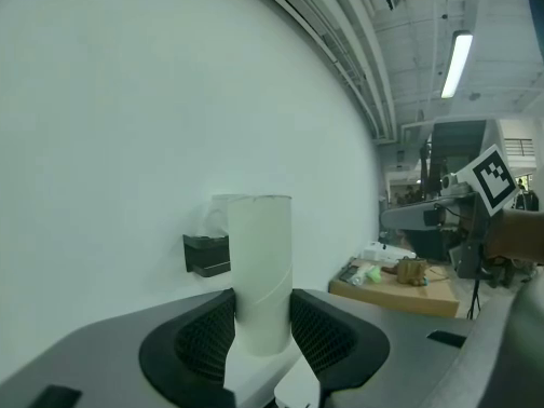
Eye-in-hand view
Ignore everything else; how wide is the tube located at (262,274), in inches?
1.5 inches
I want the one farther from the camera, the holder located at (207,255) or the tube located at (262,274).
The holder
